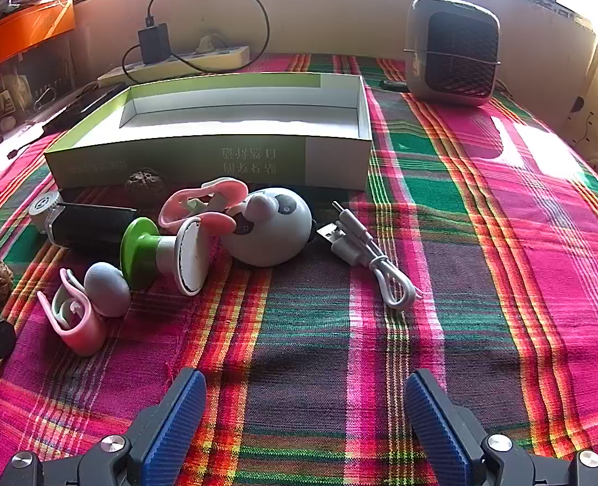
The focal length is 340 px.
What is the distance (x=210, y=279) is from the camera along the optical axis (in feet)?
0.515

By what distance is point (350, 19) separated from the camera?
19.89 inches

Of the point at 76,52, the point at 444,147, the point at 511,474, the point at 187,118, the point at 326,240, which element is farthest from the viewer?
the point at 76,52

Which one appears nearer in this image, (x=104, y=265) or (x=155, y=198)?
(x=104, y=265)

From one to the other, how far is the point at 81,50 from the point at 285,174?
0.670 metres

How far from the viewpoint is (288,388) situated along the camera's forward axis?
0.383 feet

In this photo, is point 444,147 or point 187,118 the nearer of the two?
point 444,147

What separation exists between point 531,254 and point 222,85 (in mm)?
302

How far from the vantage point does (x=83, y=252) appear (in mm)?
169

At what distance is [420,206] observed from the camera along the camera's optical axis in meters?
0.193

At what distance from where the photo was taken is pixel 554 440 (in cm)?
9.1

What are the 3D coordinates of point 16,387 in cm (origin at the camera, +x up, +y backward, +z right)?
(-6.2, -10.8, -13.4)

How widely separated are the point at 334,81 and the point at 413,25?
13.3cm

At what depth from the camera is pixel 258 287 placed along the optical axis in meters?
0.153

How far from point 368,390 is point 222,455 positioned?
58 millimetres

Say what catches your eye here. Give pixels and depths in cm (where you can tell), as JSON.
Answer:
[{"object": "open green-and-white box", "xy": [217, 160], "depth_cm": 20.4}, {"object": "green-and-white roller", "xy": [164, 254], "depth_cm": 13.6}, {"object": "panda gadget", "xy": [271, 226], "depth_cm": 16.0}, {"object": "small heater", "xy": [453, 49], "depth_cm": 30.8}, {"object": "white USB cable", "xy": [369, 260]}]

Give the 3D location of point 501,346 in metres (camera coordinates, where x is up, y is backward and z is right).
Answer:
(-0.042, -0.124, 0.088)

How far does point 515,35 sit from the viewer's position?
457 millimetres
